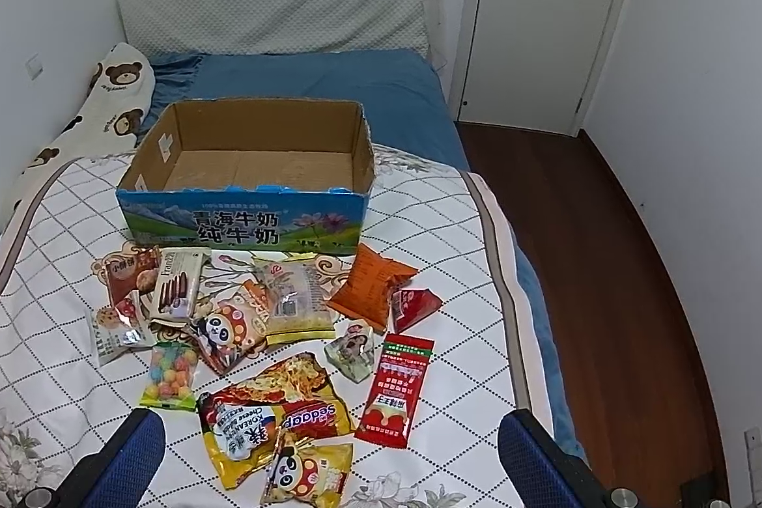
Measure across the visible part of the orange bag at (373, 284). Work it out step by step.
Actual size ~ 9.0 cm
Opposite edges: (356, 317), (388, 258)
Apparent size = sqrt((388 - 356)**2 + (317 - 258)**2) = 67 px
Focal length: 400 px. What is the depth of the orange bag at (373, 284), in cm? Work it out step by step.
Depth = focal length * actual size / apparent size = 400 * 9.0 / 67 = 53.7 cm
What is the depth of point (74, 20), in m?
1.25
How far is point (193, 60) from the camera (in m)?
1.75
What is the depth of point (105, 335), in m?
0.50
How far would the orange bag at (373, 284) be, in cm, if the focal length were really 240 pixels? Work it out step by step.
Depth = focal length * actual size / apparent size = 240 * 9.0 / 67 = 32.2 cm
